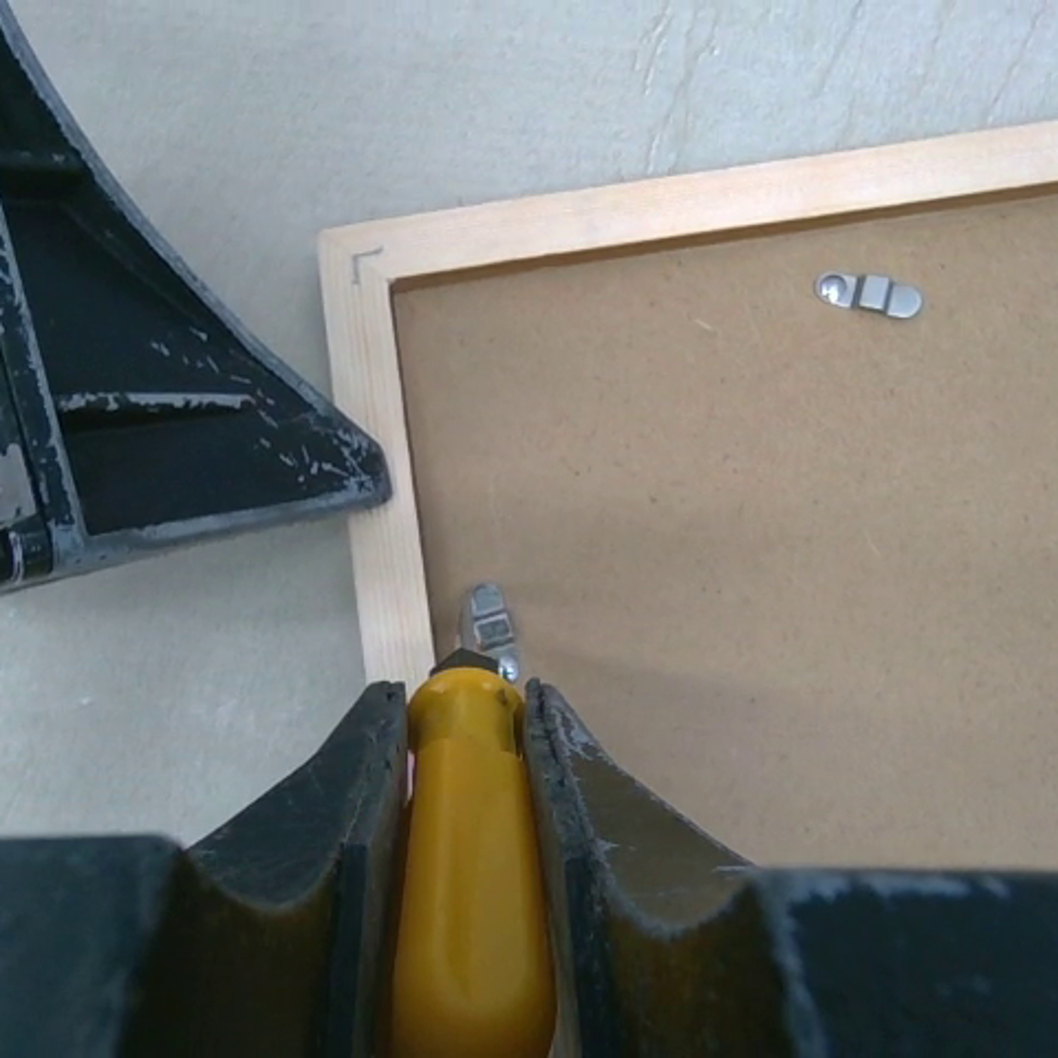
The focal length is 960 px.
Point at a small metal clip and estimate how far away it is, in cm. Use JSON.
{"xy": [858, 292], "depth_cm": 21.4}
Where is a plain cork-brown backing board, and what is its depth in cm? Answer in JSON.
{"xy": [948, 567], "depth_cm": 20.7}
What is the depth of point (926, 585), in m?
0.206
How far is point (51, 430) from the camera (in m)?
0.130
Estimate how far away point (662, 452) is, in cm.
21.3
